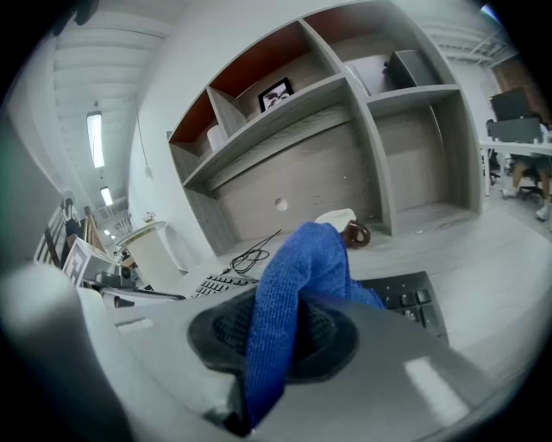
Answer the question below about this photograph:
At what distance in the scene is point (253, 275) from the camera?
0.995ft

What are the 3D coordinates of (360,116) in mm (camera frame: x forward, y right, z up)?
(191, 166, 207)

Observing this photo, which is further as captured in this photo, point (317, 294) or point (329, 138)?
point (329, 138)

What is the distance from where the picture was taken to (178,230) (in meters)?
1.070

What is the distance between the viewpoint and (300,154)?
36.9cm

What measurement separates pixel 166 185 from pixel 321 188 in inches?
48.46

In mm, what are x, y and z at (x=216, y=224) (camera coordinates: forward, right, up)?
(562, -282, -23)

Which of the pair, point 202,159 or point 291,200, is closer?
point 291,200

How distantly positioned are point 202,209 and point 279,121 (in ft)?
1.487

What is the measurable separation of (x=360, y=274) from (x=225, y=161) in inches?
19.80

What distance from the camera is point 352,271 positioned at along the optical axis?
0.652ft

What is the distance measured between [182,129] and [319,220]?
23.85 inches

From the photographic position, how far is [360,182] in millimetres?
328

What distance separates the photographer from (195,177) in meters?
0.432

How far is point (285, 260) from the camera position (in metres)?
0.084

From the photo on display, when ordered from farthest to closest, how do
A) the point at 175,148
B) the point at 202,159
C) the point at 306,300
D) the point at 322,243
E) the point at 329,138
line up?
the point at 202,159, the point at 175,148, the point at 329,138, the point at 322,243, the point at 306,300

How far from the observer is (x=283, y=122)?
29.4 cm

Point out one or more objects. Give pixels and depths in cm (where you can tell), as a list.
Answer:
- cloth [297,277]: 7.7 cm
- keyboard [406,297]
